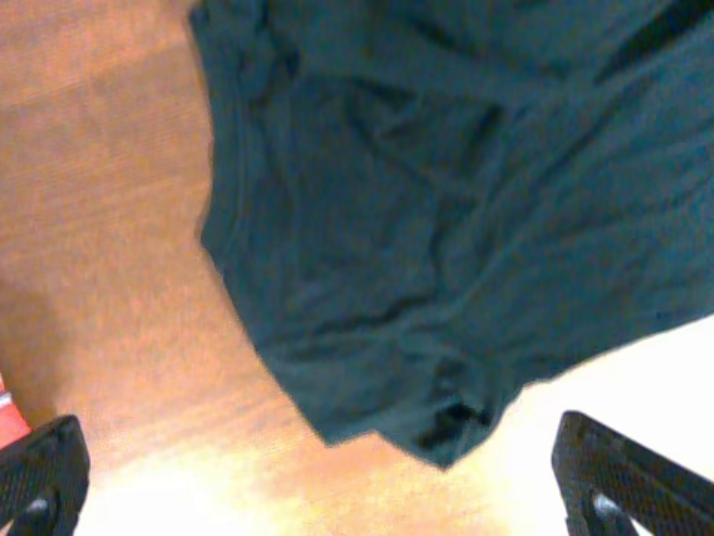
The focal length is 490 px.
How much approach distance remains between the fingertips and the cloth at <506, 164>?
approx. 0.258 metres
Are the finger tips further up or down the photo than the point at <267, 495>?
up
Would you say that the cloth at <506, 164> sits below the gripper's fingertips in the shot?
no
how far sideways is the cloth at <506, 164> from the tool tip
0.125 metres to the right
